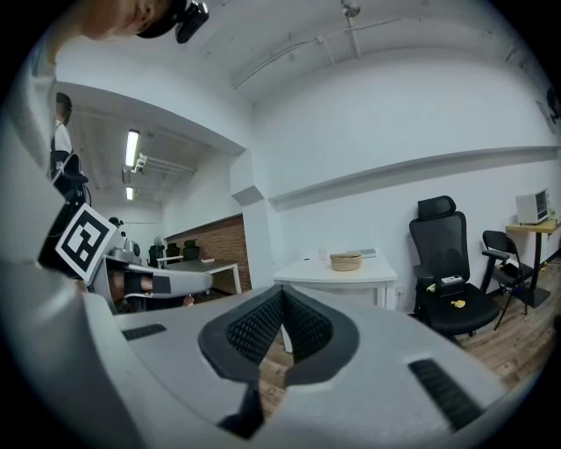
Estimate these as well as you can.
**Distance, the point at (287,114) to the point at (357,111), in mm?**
845 mm

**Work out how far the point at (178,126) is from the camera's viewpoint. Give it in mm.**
994 mm

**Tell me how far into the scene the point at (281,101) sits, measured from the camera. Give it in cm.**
149.1 cm

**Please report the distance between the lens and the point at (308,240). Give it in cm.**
142.2 cm

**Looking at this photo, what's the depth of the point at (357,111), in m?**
1.010 m

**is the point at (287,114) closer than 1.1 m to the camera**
No

